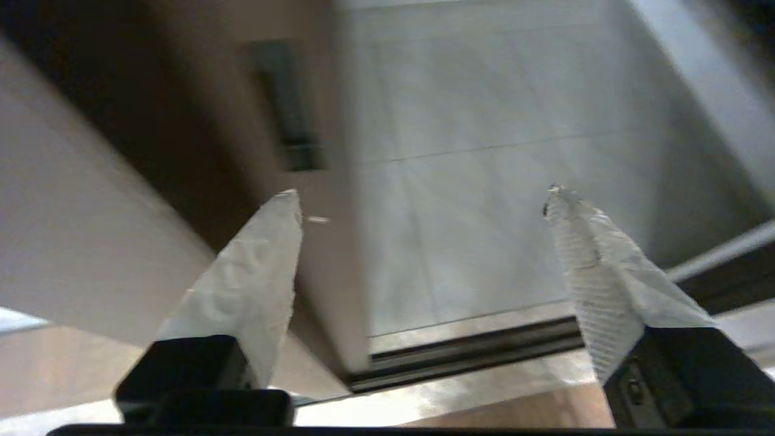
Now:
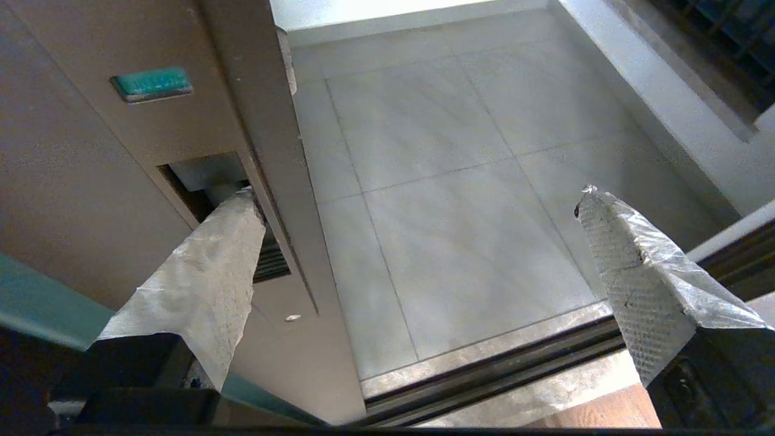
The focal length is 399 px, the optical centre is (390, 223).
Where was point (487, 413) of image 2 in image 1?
[498, 379]
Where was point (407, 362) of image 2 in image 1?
[426, 323]
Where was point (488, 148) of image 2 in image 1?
[528, 127]
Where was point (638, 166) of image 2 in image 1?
[679, 161]
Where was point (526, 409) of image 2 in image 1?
[537, 380]
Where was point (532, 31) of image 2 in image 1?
[587, 14]
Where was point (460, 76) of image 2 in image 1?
[508, 53]
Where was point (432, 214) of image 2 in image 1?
[466, 186]
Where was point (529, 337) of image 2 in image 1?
[547, 315]
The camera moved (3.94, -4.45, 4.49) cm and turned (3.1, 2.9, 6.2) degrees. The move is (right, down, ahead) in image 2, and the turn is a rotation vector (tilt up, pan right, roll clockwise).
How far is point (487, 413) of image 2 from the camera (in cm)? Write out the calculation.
Match in image 1: (498, 379)
Lens distortion: small
Without the rotation = (498, 379) rotated by (-3.1, -2.9, -6.2) degrees = (496, 390)
Parallax in y = 390 − 413 = -23 px
Pixels from centre = 390 − 223 = 167 px
Depth = (focal length × move down − pixels from centre × move ahead) ÷ parallax = (399 × (-4.45) − 167 × 4.49) ÷ (-23) = (-1775.55 − 749.83) ÷ (-23) = -2525.38 ÷ (-23) = 109.8 cm
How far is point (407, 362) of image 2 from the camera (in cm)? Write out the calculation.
Match in image 1: (426, 323)
Lens distortion: small
Without the rotation = (426, 323) rotated by (-3.1, -2.9, -6.2) degrees = (418, 342)
Parallax in y = 342 − 362 = -20 px
Pixels from centre = 342 − 223 = 119 px
Depth = (focal length × move down − pixels from centre × move ahead) ÷ parallax = (399 × (-4.45) − 119 × 4.49) ÷ (-20) = (-1775.55 − 534.31) ÷ (-20) = -2309.86 ÷ (-20) = 115.5 cm
